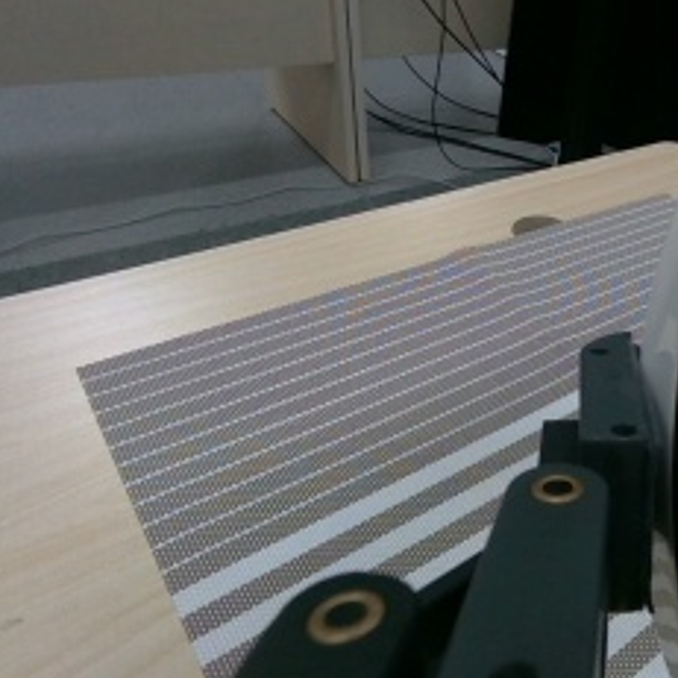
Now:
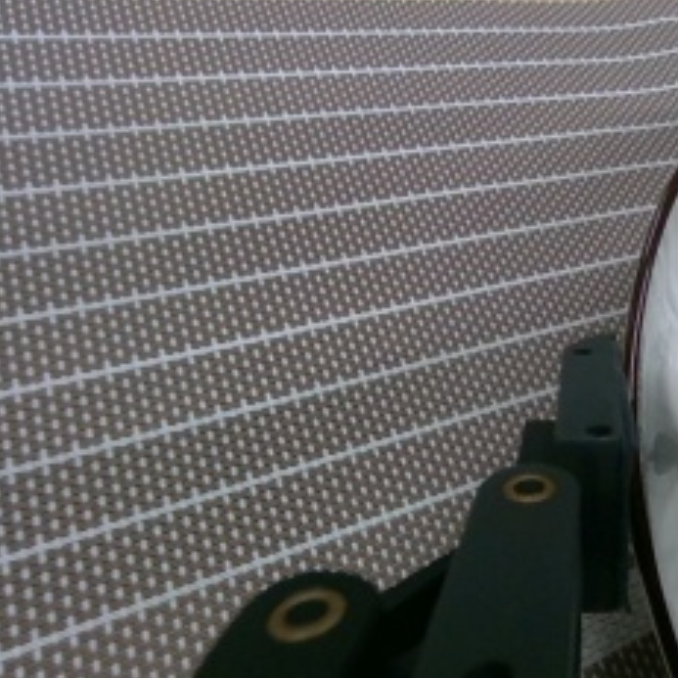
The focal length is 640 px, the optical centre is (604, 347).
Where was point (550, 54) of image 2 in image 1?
[422, 290]
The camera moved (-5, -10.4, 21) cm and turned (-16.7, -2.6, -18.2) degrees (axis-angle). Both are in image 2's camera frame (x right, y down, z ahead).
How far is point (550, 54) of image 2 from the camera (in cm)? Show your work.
Match in image 1: (422, 290)
Lens distortion: small
Without the rotation = (422, 290) rotated by (16.7, 2.6, 18.2) degrees = (498, 41)
Shift in x = 498 - 550 = -52 px
Pixels from centre = 498 - 604 = -106 px
Depth = (focal length * move right - pixels from centre * move ahead) / shift = (640 * (-5) - (-106) * 21) / (-52) = (-3200 - (-2226)) / (-52) = -974 / (-52) = 18.7 cm
